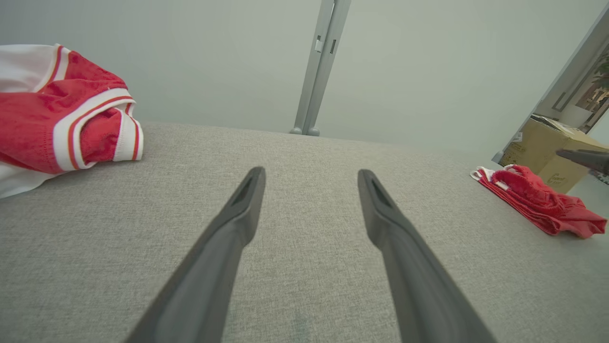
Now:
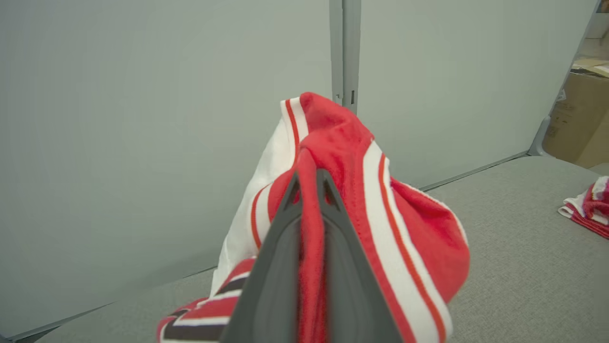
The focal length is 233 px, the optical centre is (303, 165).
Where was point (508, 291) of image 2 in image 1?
[397, 191]
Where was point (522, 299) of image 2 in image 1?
[406, 198]
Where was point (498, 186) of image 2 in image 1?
[429, 148]
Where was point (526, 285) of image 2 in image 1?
[415, 194]
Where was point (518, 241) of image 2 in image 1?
[424, 174]
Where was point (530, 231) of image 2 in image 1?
[438, 174]
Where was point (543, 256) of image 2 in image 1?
[440, 188]
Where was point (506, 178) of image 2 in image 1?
[439, 148]
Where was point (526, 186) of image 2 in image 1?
[453, 156]
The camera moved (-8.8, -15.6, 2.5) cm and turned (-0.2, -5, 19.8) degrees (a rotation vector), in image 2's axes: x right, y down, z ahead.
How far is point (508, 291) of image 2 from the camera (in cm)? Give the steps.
Match in image 1: (397, 191)
Lens distortion: too large to triangulate
Depth by eye ~ 24.9 cm
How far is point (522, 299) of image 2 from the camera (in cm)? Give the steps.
Match in image 1: (406, 198)
Lens distortion: too large to triangulate
Depth by eye ~ 24.0 cm
